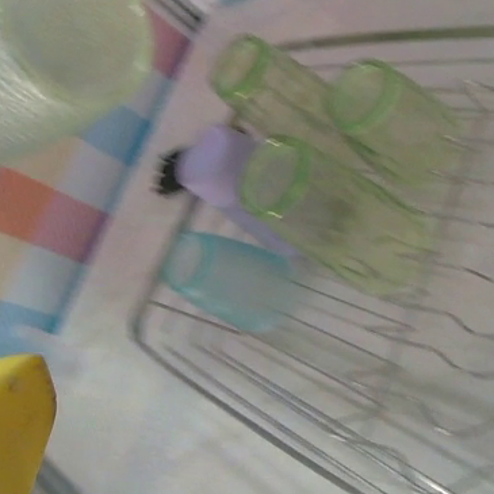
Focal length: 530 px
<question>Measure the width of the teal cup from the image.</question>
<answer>6.7 centimetres</answer>
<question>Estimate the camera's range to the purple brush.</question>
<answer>42.4 centimetres</answer>
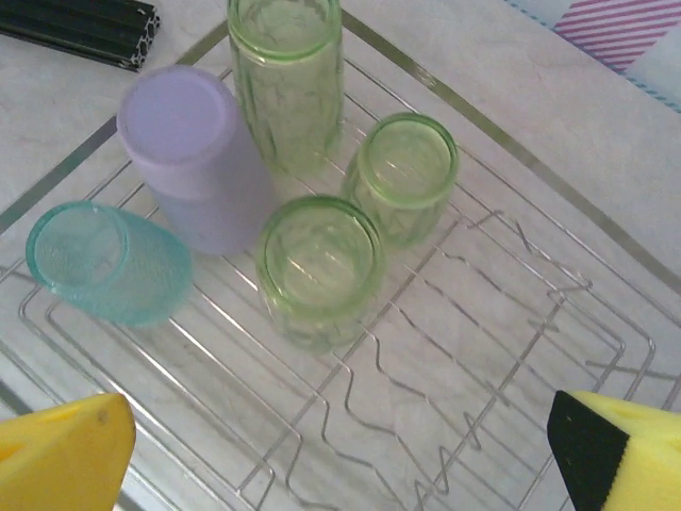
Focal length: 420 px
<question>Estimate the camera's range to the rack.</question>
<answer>38.2 centimetres</answer>
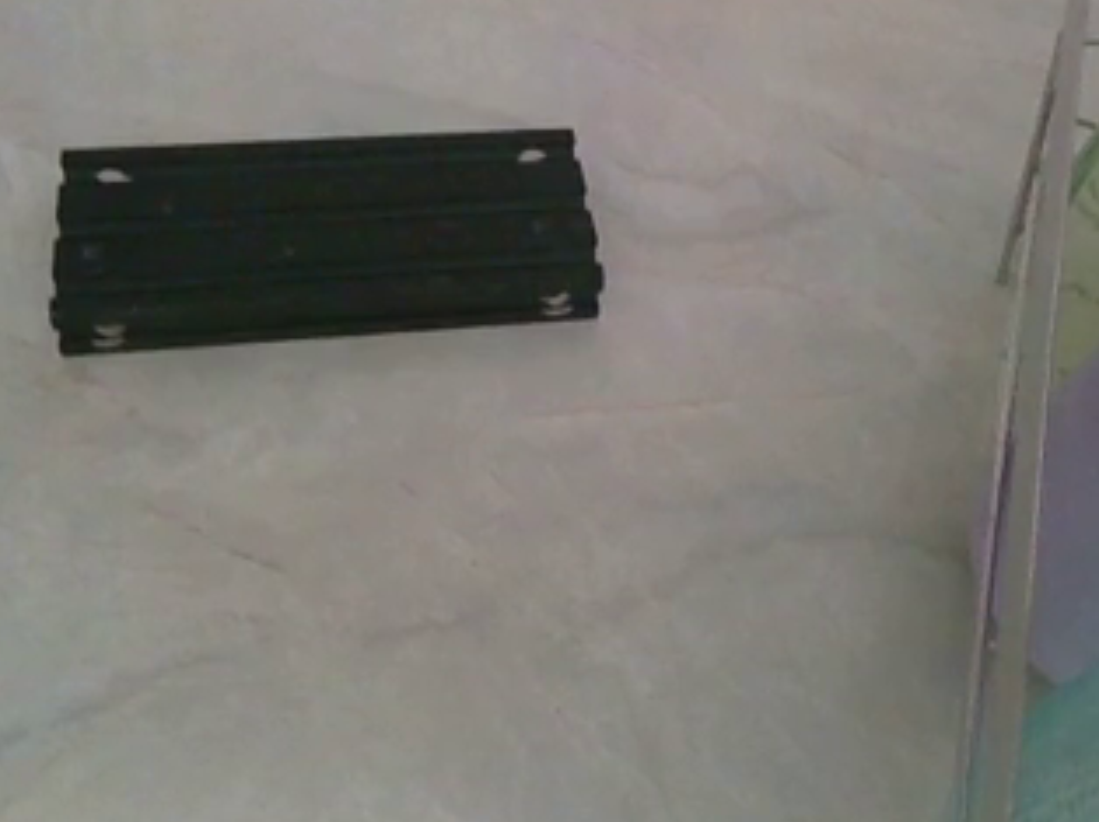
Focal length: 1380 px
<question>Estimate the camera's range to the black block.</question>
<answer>38.7 centimetres</answer>
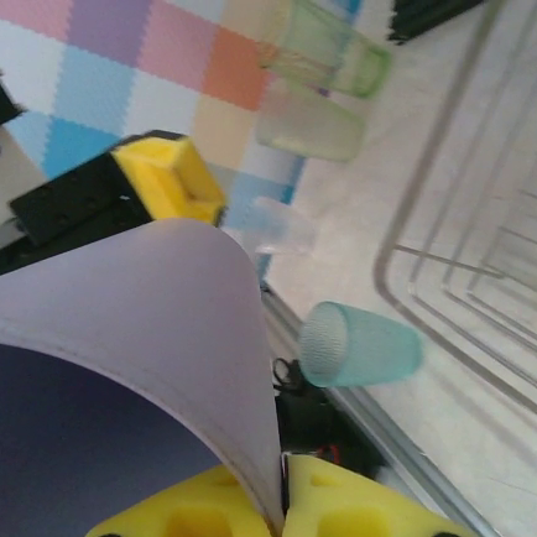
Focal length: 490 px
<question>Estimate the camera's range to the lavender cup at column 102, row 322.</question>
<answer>7.0 centimetres</answer>
